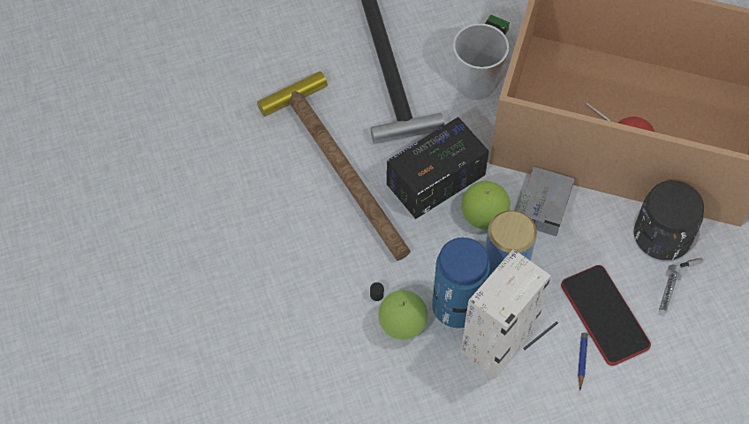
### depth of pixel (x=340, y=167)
189cm

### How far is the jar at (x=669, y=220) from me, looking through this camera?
177cm

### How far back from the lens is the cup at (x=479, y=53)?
198cm

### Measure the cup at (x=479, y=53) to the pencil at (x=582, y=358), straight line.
51cm

